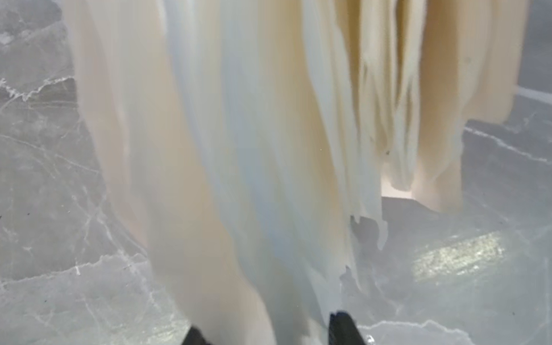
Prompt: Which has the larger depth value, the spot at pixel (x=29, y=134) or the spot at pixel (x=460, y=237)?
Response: the spot at pixel (x=29, y=134)

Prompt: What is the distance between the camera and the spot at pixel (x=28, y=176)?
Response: 18.3 centimeters

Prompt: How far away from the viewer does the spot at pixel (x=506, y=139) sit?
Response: 14.3 centimeters

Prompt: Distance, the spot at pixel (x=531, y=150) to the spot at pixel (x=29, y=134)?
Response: 21.3 centimeters

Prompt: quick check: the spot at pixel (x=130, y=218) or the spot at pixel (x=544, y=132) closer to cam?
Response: the spot at pixel (x=544, y=132)

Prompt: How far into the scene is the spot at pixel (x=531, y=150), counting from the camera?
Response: 14.2 centimeters

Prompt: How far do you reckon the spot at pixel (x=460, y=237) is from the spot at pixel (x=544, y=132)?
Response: 4.8 centimeters

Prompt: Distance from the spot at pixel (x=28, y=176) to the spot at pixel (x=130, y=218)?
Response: 5.5 centimeters

